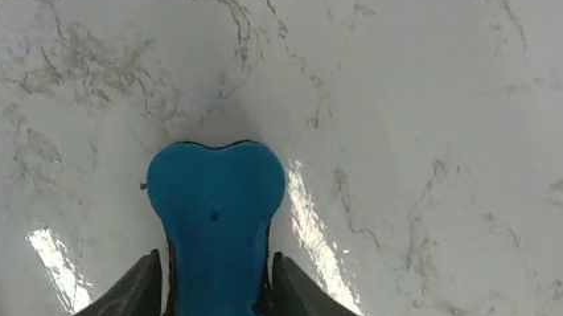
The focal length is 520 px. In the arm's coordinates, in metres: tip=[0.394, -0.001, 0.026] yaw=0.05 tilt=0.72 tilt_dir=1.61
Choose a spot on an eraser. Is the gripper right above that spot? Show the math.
Eraser: at (216, 201)
Where the gripper would land: (215, 267)
Gap right in the picture ≈ 0.001 m
Gap up in the picture ≈ 0.021 m
Picture right, in the arm's axes = (cos(yaw), sin(yaw)) = (cos(0.05), sin(0.05)) = (0.999, 0.050)
Picture up, in the arm's axes = (-sin(yaw), cos(yaw)) = (-0.050, 0.999)
Move = gap right · picture right + gap up · picture up = 0.001 · (0.999, 0.050) + 0.021 · (-0.050, 0.999) = (0.000, 0.021) m
Target = tip + move = (0.394, -0.001) + (0.000, 0.021) = (0.394, 0.020) m
Distance to move = √(0.000² + 0.021²) = 0.021 m
Lined up (within 0.02 m)? 0.021 ≥ 0.02, so no
